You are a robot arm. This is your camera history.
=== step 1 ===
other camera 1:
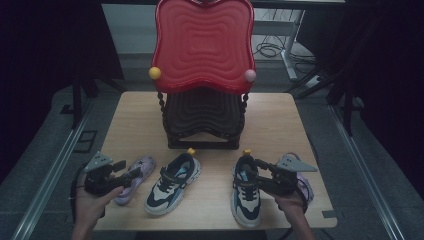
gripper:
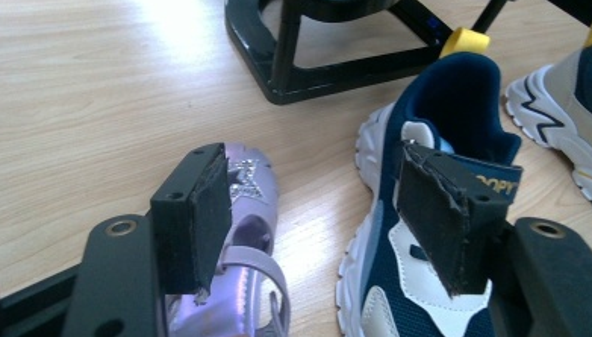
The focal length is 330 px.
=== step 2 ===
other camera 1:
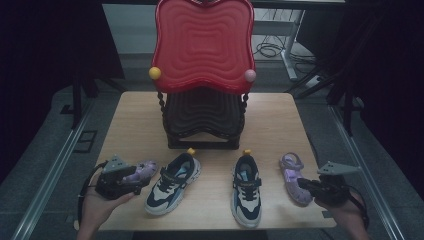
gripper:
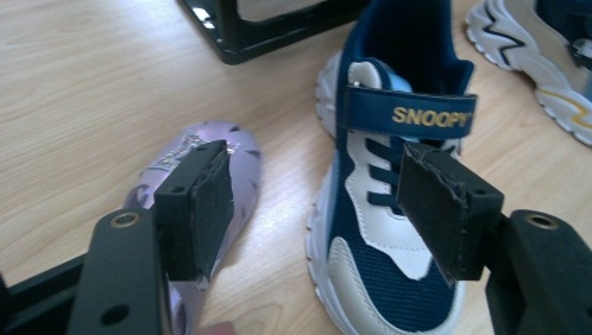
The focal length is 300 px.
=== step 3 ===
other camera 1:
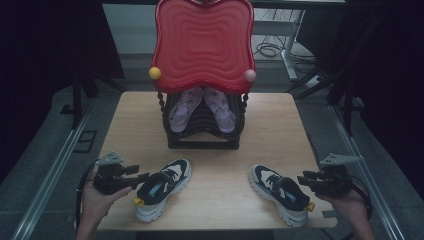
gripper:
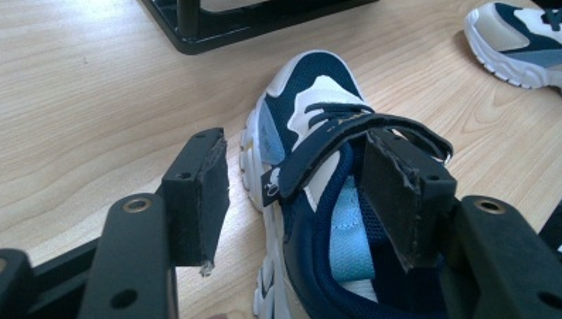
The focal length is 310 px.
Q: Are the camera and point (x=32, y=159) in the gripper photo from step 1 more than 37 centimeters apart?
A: no
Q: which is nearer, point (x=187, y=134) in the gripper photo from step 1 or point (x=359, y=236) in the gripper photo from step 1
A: point (x=359, y=236) in the gripper photo from step 1
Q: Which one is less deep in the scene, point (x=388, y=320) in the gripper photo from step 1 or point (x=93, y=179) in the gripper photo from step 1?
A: point (x=388, y=320) in the gripper photo from step 1
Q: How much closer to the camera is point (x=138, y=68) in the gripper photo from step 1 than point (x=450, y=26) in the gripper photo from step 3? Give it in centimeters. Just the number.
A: 9.2
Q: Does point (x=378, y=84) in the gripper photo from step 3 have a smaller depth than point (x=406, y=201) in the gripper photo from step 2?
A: no
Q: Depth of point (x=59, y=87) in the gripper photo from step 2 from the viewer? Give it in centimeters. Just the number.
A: 23.8
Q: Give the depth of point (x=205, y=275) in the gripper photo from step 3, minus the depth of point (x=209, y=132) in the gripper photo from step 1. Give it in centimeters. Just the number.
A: -9.1
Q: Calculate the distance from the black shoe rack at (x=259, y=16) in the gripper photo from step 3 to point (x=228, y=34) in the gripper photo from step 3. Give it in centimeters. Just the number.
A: 4.1
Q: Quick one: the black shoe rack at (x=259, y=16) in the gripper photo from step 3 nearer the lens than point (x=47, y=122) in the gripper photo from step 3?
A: no
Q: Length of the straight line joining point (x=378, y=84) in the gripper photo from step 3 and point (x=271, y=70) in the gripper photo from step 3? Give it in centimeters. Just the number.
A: 10.7
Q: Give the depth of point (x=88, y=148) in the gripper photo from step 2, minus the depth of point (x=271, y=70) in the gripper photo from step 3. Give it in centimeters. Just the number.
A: -5.5
